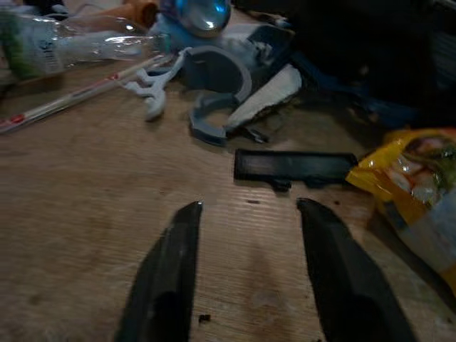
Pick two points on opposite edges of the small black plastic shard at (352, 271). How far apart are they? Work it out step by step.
Physical size: about 1.9 cm
Edges: (313, 292), (374, 261)
Apparent size = sqrt((374 - 313)^2 + (292 - 261)^2) = 68 px
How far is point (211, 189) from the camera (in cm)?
19.2
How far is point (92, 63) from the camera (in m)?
0.301
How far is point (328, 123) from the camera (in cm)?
24.6
